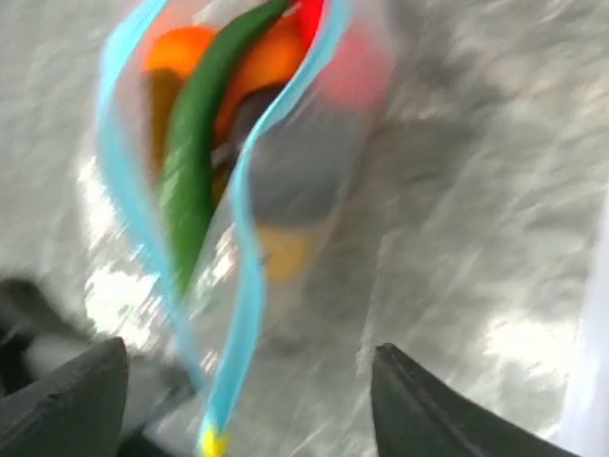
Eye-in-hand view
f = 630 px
Can you tell me whether the point at (452, 327) or the point at (91, 115) is closer to the camera?
Answer: point at (452, 327)
Tell me which of the point at (344, 314) and the point at (568, 11) sits nearer to the lens.
Answer: point at (568, 11)
Estimate the true distance between the point at (452, 327) and the point at (268, 176). (in metres) No need to be exact.
Answer: 0.13
Estimate depth: the point at (268, 176). (in metres) No need to be exact.
Answer: 0.26
Looking at this photo, what's the depth of the point at (375, 15)? (in metres) No need to be exact.
Answer: 0.34
Range to the point at (245, 73)? (in metres) No need to be exact.
Answer: 0.30
